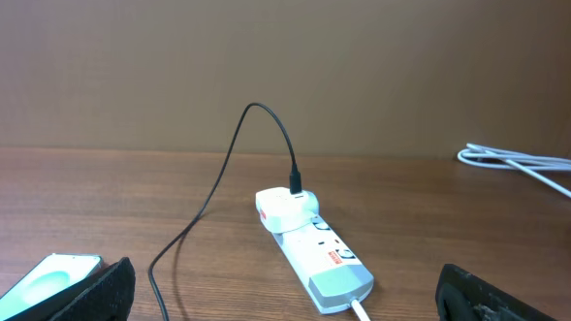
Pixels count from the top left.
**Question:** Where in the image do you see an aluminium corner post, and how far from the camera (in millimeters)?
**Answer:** I can't tell, because I don't see any aluminium corner post.

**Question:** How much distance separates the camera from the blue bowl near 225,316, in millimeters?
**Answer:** This image doesn't seem to have a blue bowl in it.

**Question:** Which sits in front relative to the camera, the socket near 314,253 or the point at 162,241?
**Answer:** The socket near 314,253, I think.

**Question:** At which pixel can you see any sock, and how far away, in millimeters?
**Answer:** I don't see the sock anywhere in the frame.

